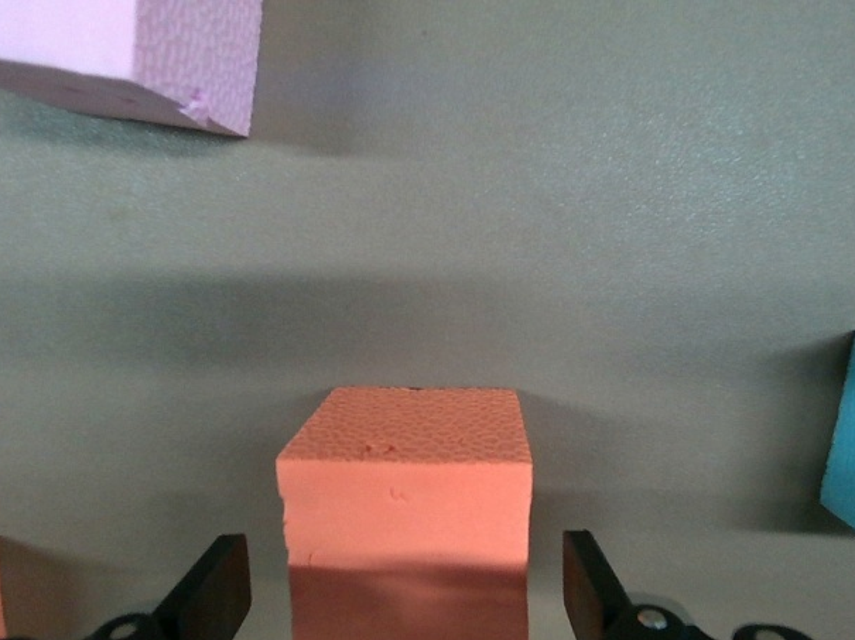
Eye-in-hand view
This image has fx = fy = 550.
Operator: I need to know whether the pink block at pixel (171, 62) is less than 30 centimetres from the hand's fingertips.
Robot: yes
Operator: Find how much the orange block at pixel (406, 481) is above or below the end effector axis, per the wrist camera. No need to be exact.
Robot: up 3 centimetres
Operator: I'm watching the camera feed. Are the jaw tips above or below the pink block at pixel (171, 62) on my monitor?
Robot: below
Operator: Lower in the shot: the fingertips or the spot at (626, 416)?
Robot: the fingertips
